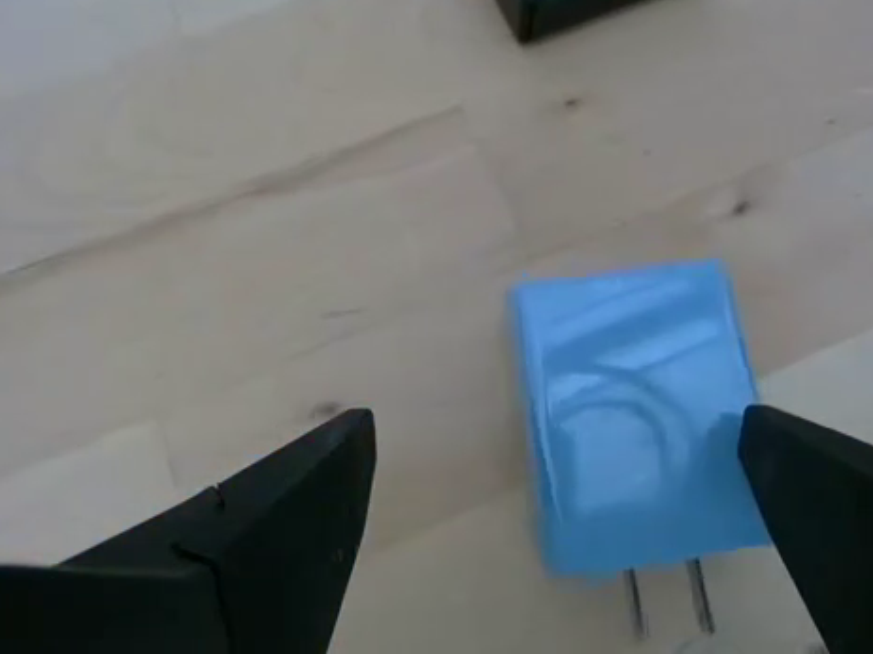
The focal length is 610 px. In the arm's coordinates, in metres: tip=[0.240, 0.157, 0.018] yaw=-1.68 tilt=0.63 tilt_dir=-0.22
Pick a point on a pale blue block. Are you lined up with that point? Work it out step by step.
Pale blue block: at (642, 413)
Where the gripper would land if it went straight down: (553, 430)
Error right in the image ≈ 0.017 m
Error up in the image ≈ 0.003 m
Image right, in the arm's axes = (cos(yaw), sin(yaw)) = (cos(-1.68), sin(-1.68)) = (-0.109, -0.994)
Image up, in the arm's axes = (-sin(yaw), cos(yaw)) = (0.994, -0.109)
Move = error right × image right + error up × image up = 0.017 × (-0.109, -0.994) + 0.003 × (0.994, -0.109) = (0.001, -0.017) m
Goal = tip + move = (0.240, 0.157) + (0.001, -0.017) = (0.241, 0.140) m
Distance to move = √(0.001² + (-0.017)²) = 0.017 m
Lined up (within 0.02 m)? 0.017 < 0.02, so yes
